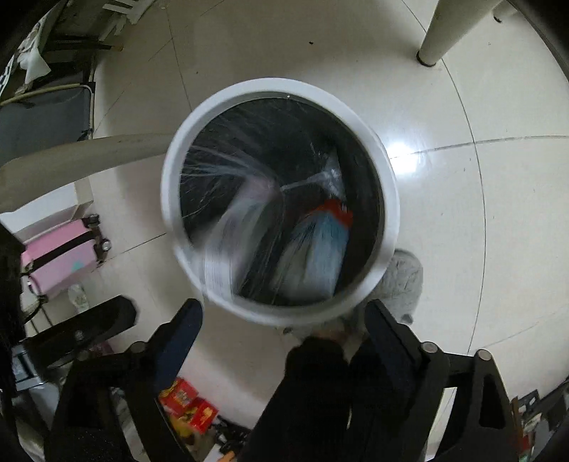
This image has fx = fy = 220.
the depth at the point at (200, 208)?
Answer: 27.3 cm
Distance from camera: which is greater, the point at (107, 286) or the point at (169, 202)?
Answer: the point at (107, 286)
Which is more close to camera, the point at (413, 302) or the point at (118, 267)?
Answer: the point at (413, 302)
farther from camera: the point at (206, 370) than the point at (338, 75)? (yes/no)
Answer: yes
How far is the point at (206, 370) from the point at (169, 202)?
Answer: 100.5 cm
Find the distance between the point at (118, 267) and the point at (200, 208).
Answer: 93.6 cm
